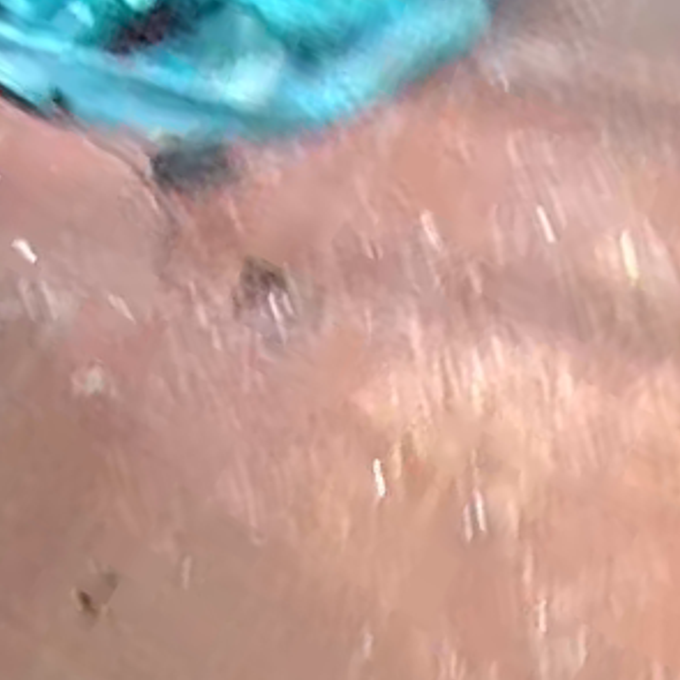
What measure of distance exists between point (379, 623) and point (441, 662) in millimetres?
60

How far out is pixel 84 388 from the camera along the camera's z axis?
4.190 feet

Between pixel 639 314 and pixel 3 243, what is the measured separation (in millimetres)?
649

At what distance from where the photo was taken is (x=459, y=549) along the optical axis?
1.179 meters

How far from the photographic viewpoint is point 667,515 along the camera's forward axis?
1.176 meters

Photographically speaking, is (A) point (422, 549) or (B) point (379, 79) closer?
(A) point (422, 549)

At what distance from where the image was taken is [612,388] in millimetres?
1253

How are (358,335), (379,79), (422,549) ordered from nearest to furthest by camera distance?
(422,549)
(358,335)
(379,79)

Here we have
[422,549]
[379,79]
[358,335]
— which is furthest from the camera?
[379,79]

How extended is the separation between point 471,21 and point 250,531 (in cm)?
64.7

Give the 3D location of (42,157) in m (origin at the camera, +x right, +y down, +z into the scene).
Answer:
(-0.322, -0.197, 1.442)

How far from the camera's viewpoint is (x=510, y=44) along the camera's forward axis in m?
1.472

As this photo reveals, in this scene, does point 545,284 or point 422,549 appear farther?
point 545,284

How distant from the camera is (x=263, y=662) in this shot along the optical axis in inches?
44.13

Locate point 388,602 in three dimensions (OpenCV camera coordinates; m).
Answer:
(0.040, 0.220, 1.149)

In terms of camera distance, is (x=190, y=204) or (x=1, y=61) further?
(x=1, y=61)

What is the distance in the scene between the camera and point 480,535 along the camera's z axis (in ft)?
3.889

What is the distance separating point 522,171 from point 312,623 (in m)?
0.522

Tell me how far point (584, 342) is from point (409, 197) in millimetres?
236

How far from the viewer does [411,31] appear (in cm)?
149.3

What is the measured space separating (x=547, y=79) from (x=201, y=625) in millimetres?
690

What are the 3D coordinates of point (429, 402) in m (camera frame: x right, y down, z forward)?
(0.083, 0.057, 1.259)

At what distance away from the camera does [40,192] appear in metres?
1.420
